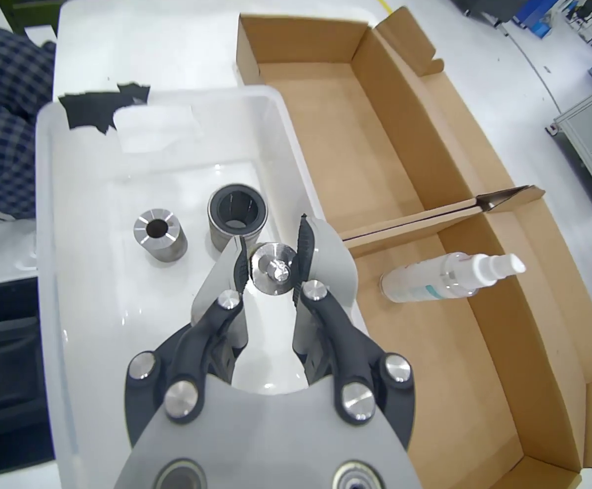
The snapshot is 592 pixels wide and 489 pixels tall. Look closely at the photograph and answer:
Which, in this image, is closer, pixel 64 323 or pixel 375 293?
pixel 64 323

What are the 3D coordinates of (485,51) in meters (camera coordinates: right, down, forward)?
(1.995, -2.012, 2.303)

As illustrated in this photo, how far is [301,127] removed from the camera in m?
0.33

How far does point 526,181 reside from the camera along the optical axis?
5.557ft

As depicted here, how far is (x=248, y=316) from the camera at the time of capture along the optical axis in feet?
0.80

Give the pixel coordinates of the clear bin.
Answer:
[170, 96]

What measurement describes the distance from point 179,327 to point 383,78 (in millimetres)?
442

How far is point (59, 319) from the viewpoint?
0.404ft

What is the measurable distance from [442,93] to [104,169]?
0.62 meters

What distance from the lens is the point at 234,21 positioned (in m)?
0.37

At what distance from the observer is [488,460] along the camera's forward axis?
27.1cm

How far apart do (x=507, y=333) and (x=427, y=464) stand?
0.18 m

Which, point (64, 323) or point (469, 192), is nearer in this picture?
point (64, 323)

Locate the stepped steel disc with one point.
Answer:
(274, 275)

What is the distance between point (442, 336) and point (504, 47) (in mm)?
4098

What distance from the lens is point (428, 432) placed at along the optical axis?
0.26m

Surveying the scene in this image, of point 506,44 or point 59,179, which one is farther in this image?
point 506,44

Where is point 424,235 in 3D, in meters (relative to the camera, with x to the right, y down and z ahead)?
(0.165, -0.011, 0.311)

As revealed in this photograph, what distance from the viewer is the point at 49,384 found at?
0.366 feet

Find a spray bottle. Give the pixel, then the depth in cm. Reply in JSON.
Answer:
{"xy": [447, 277], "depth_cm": 20.7}

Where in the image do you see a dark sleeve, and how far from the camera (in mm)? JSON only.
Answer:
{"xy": [236, 219], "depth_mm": 237}
